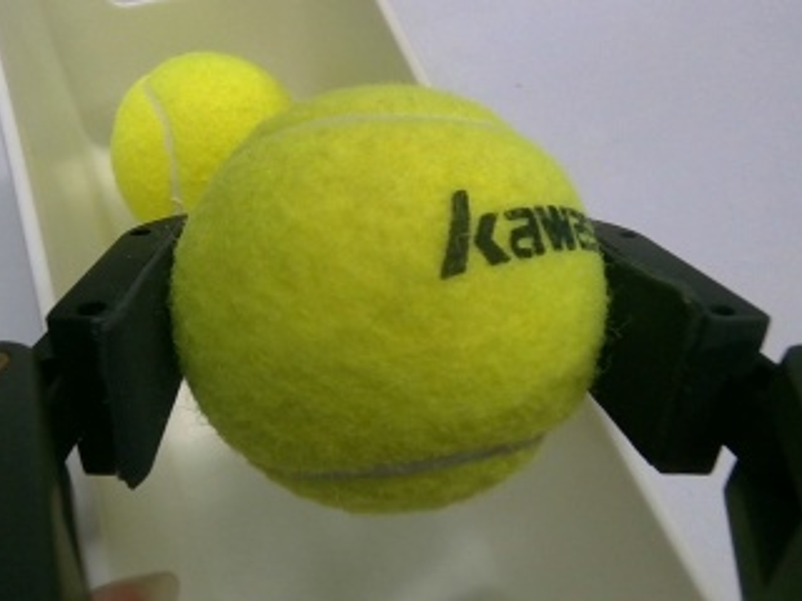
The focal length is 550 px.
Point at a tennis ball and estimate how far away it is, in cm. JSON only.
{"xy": [191, 108], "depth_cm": 15.6}
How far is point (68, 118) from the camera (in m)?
0.185
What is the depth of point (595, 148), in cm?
25.2
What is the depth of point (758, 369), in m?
0.077
